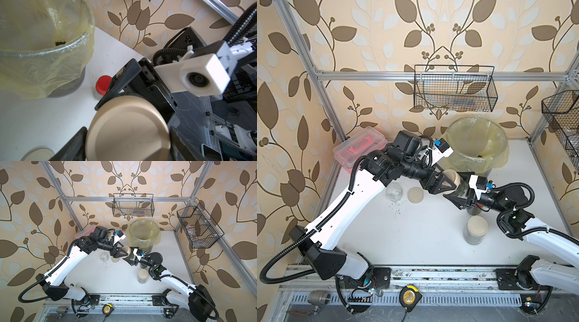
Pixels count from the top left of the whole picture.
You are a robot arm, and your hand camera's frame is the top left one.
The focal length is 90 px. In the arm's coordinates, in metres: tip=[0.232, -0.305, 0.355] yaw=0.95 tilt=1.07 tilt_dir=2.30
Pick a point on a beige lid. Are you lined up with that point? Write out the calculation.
Beige lid: at (128, 129)
Going straight down, the gripper lands at: (128, 131)
Error right in the picture ≈ -0.006 m
Error up in the picture ≈ 0.000 m
Picture right, in the arm's axes = (cos(yaw), sin(yaw)) = (cos(0.95), sin(0.95)) = (0.582, 0.813)
Picture up, in the arm's axes = (-sin(yaw), cos(yaw)) = (-0.813, 0.582)
Move = error right · picture right + error up · picture up = -0.006 · (0.582, 0.813) + 0.000 · (-0.813, 0.582) = (-0.003, -0.005) m
New position = tip + move = (0.232, -0.305) + (-0.003, -0.005) = (0.229, -0.310) m
Distance to move = √((-0.003)² + (-0.005)²) = 0.006 m
Lined up (within 0.02 m)? 0.006 < 0.02, so yes
